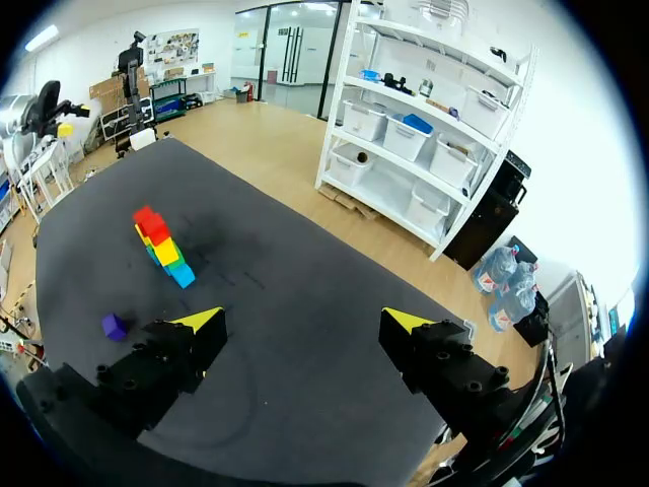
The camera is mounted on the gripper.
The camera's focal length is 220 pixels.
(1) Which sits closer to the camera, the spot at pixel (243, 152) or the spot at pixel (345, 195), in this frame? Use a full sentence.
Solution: Of the spot at pixel (243, 152) and the spot at pixel (345, 195), the shallower in depth is the spot at pixel (345, 195).
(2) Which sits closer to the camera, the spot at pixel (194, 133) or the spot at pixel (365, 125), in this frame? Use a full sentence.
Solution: Of the spot at pixel (194, 133) and the spot at pixel (365, 125), the shallower in depth is the spot at pixel (365, 125).
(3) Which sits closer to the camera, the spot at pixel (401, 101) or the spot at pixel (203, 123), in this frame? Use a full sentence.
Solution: Of the spot at pixel (401, 101) and the spot at pixel (203, 123), the shallower in depth is the spot at pixel (401, 101).
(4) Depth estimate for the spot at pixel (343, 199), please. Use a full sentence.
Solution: The depth of the spot at pixel (343, 199) is 1.62m.
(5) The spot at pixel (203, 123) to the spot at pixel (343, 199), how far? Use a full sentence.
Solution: In the real scene, the spot at pixel (203, 123) and the spot at pixel (343, 199) are separated by 2.36m, point to point.
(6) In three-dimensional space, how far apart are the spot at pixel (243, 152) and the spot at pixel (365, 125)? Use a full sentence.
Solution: Going straight from the spot at pixel (243, 152) to the spot at pixel (365, 125) covers 1.29m.
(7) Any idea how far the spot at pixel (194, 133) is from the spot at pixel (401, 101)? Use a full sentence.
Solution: distance from the spot at pixel (194, 133) to the spot at pixel (401, 101) is roughly 2.38m
